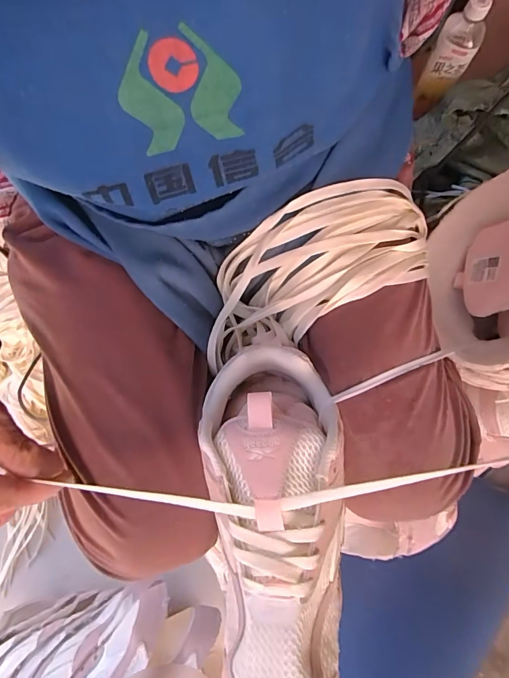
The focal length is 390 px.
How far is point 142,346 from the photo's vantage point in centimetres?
28.3

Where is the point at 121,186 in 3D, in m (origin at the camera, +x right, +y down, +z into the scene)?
(-0.082, -0.094, 0.236)

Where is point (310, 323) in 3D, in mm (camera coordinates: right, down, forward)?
(43, -13, 305)

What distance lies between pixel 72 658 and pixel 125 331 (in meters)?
0.459

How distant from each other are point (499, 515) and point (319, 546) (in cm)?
49.3

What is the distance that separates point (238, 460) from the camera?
9.73 inches

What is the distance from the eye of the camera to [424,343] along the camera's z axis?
11.73 inches

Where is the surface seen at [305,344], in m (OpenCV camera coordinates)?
(0.041, 0.003, 0.318)

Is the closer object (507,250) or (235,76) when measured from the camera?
(235,76)

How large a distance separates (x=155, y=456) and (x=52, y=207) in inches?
7.59

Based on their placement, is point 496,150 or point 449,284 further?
point 496,150

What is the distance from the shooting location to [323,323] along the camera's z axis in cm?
29.7

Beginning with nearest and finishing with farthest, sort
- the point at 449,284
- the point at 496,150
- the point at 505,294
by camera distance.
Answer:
the point at 505,294 → the point at 449,284 → the point at 496,150

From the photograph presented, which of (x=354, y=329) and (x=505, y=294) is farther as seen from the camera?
(x=505, y=294)

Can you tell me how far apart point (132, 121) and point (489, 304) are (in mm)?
300

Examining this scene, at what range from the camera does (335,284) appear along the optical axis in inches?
11.56

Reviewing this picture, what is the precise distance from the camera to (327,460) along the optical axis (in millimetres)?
246

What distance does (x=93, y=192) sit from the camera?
238 millimetres

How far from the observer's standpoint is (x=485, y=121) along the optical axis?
596 millimetres

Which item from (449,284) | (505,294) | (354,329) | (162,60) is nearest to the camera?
(162,60)

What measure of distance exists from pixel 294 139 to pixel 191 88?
6.9 centimetres

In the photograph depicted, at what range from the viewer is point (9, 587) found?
643 mm

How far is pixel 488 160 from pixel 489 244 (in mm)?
359
